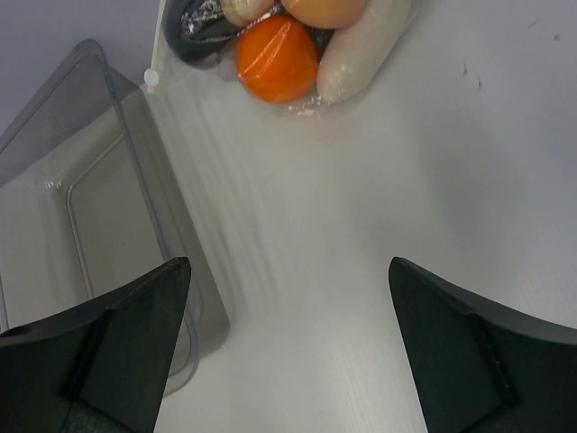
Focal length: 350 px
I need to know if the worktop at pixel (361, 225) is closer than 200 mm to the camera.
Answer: no
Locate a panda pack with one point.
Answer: not visible
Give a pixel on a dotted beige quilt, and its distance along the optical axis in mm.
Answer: no dotted beige quilt visible
